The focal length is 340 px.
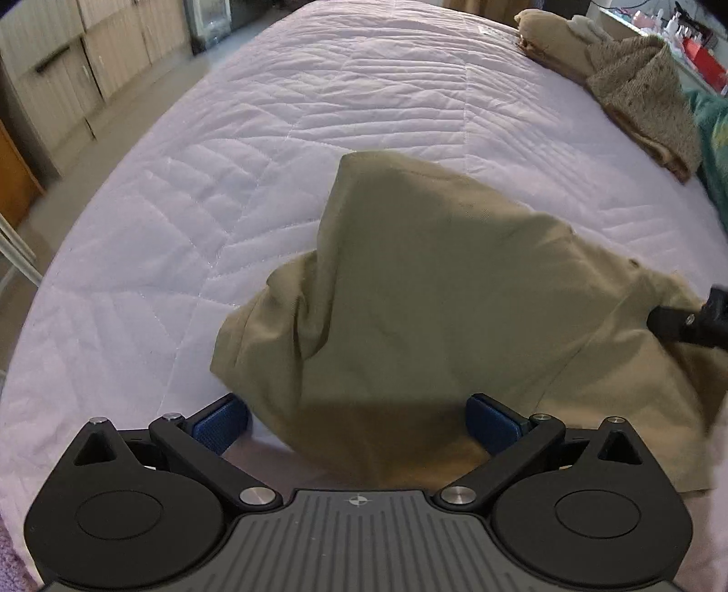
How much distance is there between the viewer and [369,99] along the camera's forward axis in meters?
0.256

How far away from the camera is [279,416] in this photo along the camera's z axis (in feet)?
0.430

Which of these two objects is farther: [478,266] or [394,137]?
[394,137]

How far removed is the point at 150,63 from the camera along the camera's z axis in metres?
1.098

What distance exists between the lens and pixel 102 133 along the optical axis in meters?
1.028

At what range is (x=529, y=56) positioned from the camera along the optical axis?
1.221 ft

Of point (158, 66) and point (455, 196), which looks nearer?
point (455, 196)

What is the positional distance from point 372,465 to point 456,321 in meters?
0.070

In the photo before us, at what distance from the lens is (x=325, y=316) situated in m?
0.140

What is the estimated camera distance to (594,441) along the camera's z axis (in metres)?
0.067

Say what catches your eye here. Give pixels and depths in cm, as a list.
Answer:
- floor (150, 105): 111.1 cm
- khaki garment (432, 283): 14.0 cm
- bed (346, 114): 24.3 cm

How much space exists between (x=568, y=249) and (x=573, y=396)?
2.83 inches

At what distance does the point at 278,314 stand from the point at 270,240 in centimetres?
6.7

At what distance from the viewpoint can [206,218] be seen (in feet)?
0.621

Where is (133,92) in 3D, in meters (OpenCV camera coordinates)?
(-1.100, -1.062, 1.095)

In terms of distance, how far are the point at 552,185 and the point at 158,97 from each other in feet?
5.601

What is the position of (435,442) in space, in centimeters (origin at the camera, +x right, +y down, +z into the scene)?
(3.2, 5.6, 13.5)

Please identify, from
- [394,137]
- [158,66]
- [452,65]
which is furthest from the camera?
[158,66]
